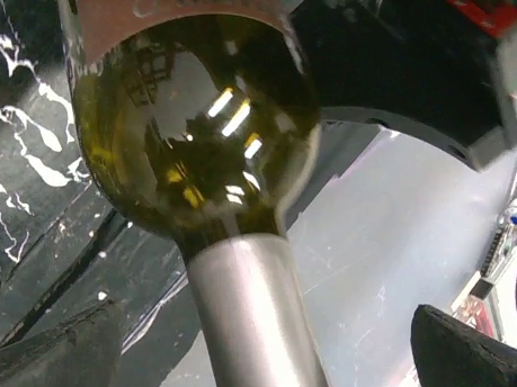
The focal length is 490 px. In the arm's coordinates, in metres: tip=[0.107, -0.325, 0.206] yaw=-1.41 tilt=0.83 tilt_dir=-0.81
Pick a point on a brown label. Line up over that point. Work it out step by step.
Brown label: at (124, 6)
Spot straight below the gripper: (48, 177)
Error right in the image: about -0.017 m (measured parallel to the ground, though from here the point appears right of the landing spot)
Error up in the image: about 0.084 m
Image right, in the arm's axes = (cos(yaw), sin(yaw)) = (cos(-1.41), sin(-1.41)) = (0.160, -0.987)
Image up, in the arm's axes = (-sin(yaw), cos(yaw)) = (0.987, 0.160)
Move = error right * image right + error up * image up = -0.017 * (0.160, -0.987) + 0.084 * (0.987, 0.160) = (0.080, 0.030) m
Goal = tip + move = (0.107, -0.325) + (0.080, 0.030) = (0.187, -0.295) m
Length of the move = sqrt(0.080^2 + 0.030^2) = 0.085 m
Already lined up (within 0.02 m)? 0.085 >= 0.02, so no
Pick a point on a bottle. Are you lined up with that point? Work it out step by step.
Bottle: at (193, 91)
Spot straight below the gripper: (48, 177)
Error right in the image: about -0.014 m (measured parallel to the ground, though from here the point appears right of the landing spot)
Error up in the image: about 0.064 m
Image right, in the arm's axes = (cos(yaw), sin(yaw)) = (cos(-1.41), sin(-1.41)) = (0.160, -0.987)
Image up, in the arm's axes = (-sin(yaw), cos(yaw)) = (0.987, 0.160)
Move = error right * image right + error up * image up = -0.014 * (0.160, -0.987) + 0.064 * (0.987, 0.160) = (0.061, 0.024) m
Goal = tip + move = (0.107, -0.325) + (0.061, 0.024) = (0.168, -0.301) m
Length of the move = sqrt(0.061^2 + 0.024^2) = 0.066 m
Lined up (within 0.02 m)? 0.066 >= 0.02, so no
